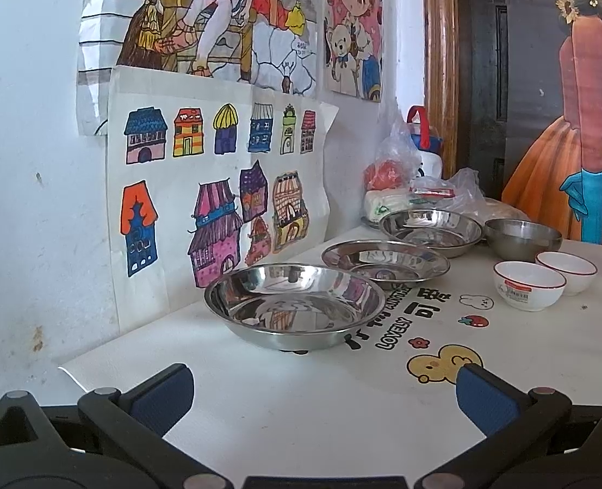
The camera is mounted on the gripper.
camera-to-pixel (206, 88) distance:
39.0 cm
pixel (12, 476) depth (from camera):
4.8 cm
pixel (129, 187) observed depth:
33.3 cm
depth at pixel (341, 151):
67.8 cm
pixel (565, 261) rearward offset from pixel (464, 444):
25.8 cm
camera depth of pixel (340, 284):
41.2 cm
